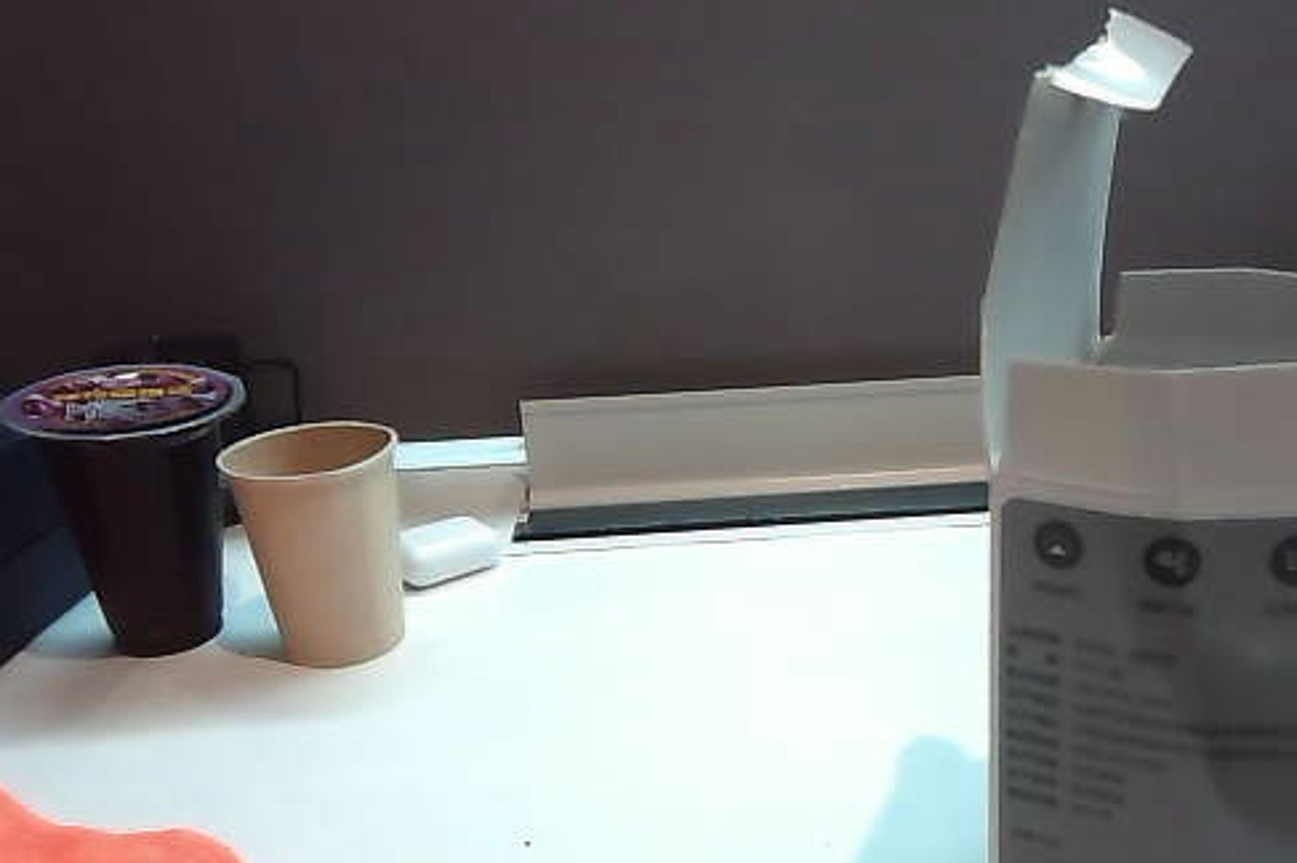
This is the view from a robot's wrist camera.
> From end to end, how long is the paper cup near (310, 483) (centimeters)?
11.0 centimeters
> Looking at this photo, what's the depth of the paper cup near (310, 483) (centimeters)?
49.7 centimeters
